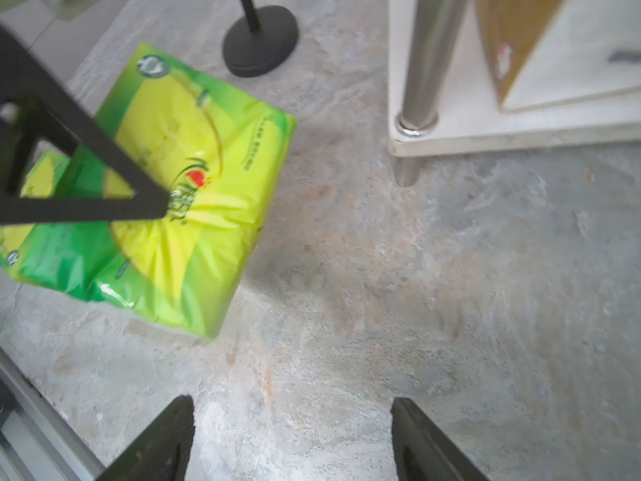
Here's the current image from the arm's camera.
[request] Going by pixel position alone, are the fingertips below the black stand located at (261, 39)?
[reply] Yes.
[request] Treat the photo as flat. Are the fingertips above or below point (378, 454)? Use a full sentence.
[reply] The fingertips appear above point (378, 454) in the photo.
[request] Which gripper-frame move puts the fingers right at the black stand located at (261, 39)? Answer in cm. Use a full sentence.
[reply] Seen from the gripper's frame, the fingertips reach the black stand located at (261, 39) by moving 4.7 centimetres left, 17.1 centimetres up and 40.5 centimetres forward.
